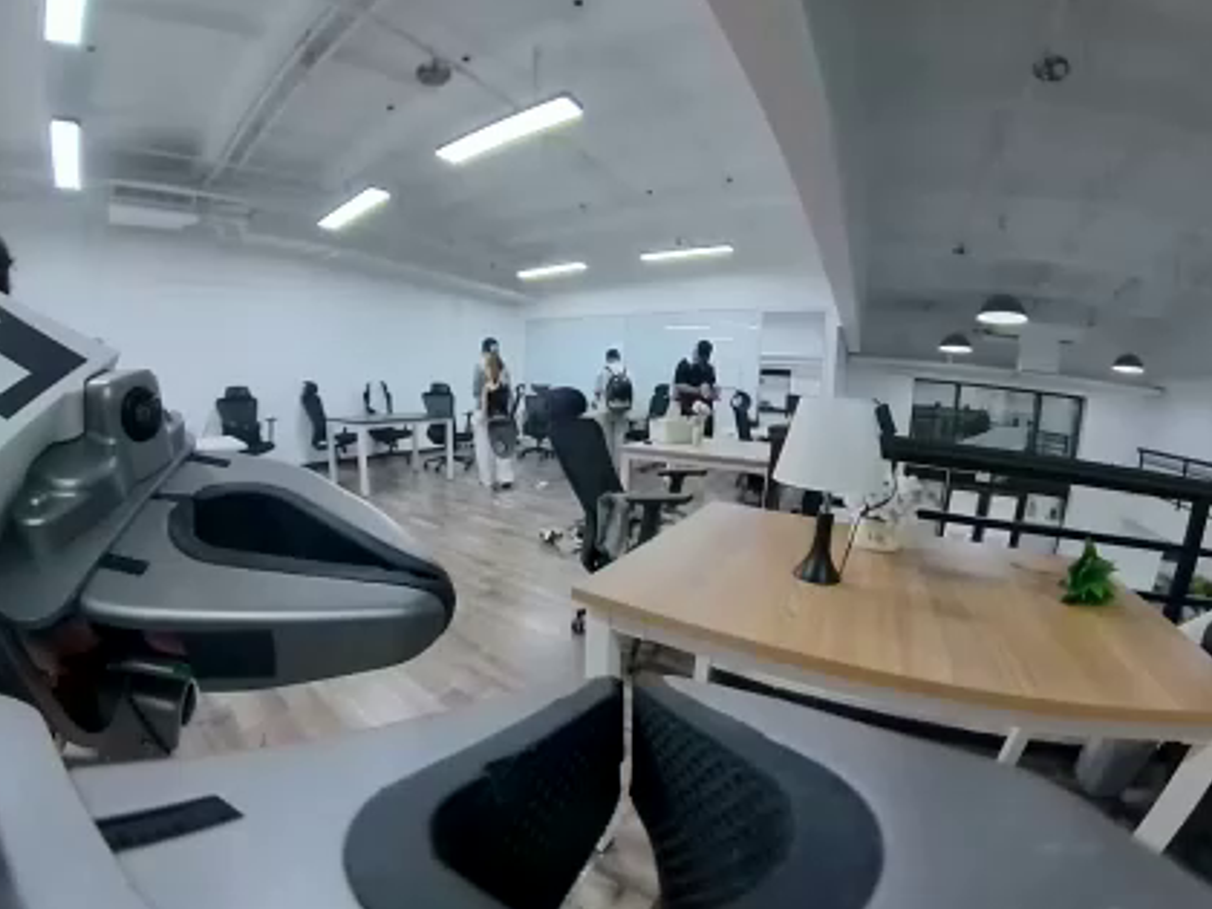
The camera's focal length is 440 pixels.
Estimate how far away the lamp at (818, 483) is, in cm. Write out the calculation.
Actual size ≈ 16.7 cm
Edges: (778, 470), (863, 498)
Size in the image = √((863 − 778)² + (498 − 470)²) = 89 px
Distance from the camera = focal length × actual size ÷ size in the image = 440 × 16.7 ÷ 89 = 82.6 cm
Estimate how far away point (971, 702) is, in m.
0.476
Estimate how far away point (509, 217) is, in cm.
576.7
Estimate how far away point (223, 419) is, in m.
4.134
